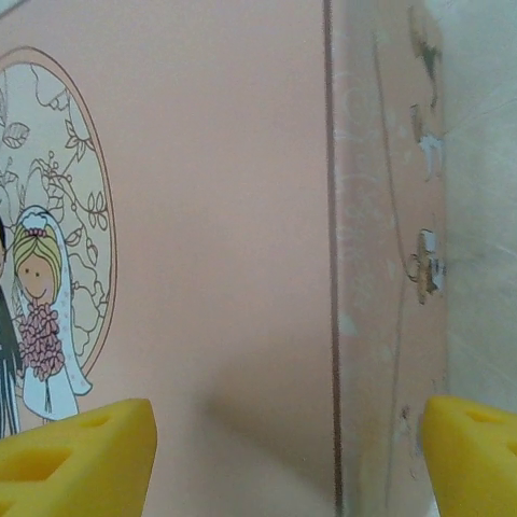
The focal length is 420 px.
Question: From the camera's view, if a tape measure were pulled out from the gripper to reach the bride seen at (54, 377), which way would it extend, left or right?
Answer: Left

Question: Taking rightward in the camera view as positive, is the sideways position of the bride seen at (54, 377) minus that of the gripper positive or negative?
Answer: Negative

